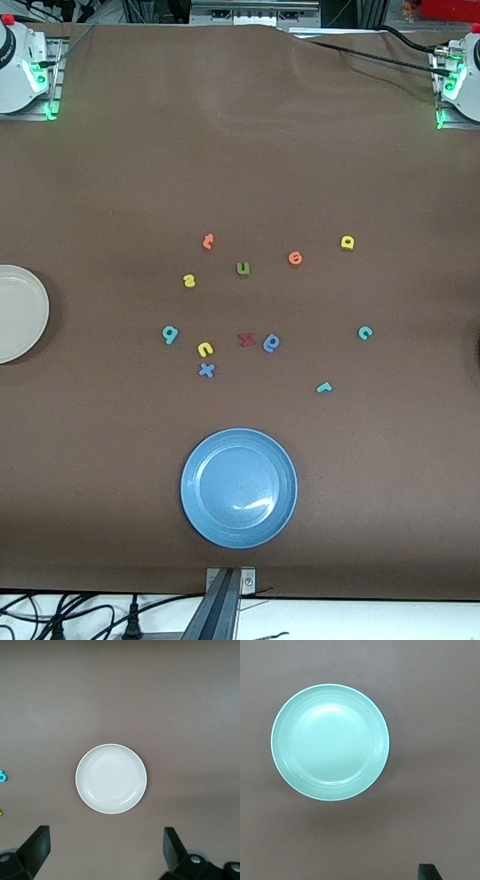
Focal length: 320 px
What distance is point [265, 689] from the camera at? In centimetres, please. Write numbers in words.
Fifty-three centimetres
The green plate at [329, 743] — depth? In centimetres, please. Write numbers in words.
Fifty-four centimetres
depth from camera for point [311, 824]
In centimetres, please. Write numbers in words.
Fifty-seven centimetres
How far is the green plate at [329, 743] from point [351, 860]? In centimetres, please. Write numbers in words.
Twenty-two centimetres
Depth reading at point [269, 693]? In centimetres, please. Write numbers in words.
Fifty-three centimetres
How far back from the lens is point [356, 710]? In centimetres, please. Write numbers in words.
Fifty-three centimetres
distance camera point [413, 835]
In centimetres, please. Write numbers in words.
Fifty-eight centimetres
